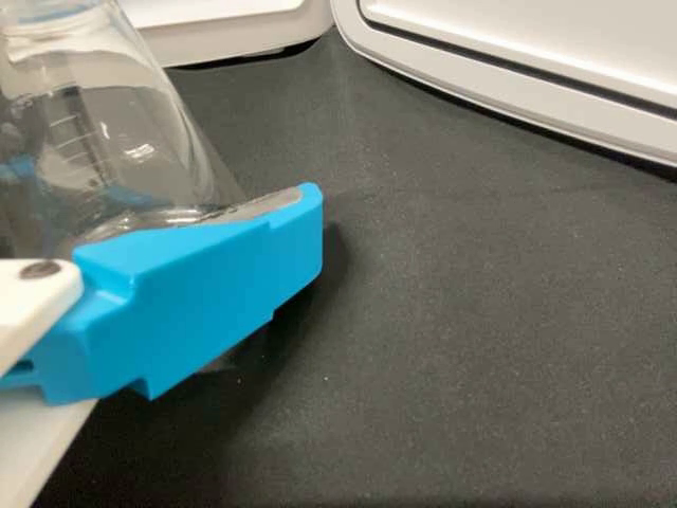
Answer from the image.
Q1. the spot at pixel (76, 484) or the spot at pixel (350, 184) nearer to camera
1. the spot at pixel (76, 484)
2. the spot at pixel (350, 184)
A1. 1

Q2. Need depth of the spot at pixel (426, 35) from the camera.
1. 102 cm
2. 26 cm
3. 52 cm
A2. 2

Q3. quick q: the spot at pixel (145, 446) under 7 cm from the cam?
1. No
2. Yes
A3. 1

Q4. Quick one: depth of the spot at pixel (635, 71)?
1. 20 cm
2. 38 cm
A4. 1

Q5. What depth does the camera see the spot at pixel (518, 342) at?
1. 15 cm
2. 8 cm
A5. 1

